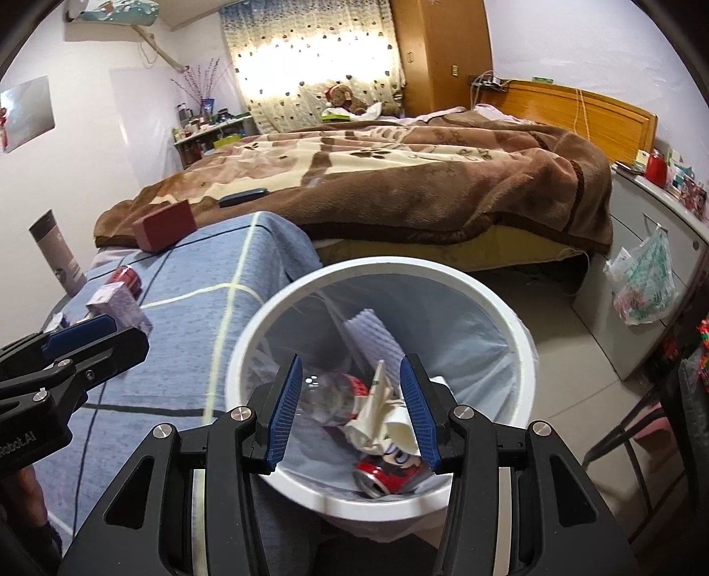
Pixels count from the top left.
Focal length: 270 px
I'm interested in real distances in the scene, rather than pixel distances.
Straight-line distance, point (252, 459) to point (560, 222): 83 centimeters.
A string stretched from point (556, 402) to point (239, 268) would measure 84 centimeters.
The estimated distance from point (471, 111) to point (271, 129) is 176 centimeters.
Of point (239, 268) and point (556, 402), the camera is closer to point (239, 268).
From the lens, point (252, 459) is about 6 centimeters away.
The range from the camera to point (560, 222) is 56 centimeters.
